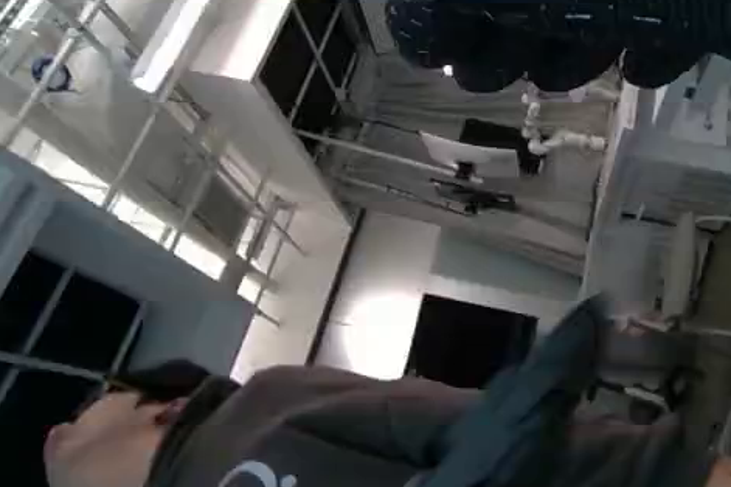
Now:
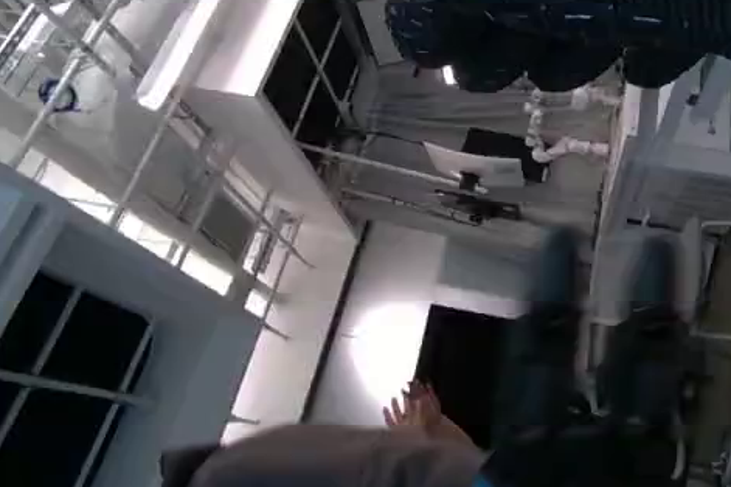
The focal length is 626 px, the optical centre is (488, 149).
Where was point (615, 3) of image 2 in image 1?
on the gripper
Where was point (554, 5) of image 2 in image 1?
on the gripper
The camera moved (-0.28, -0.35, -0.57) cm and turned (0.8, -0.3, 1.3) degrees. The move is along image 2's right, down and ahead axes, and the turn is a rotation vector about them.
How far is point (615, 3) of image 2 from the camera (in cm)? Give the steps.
In image 1: it moves with the camera, so can't triangulate
Depth ≈ 7.4 cm
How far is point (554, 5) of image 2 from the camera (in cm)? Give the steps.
In image 1: it moves with the camera, so can't triangulate
Depth ≈ 7.7 cm
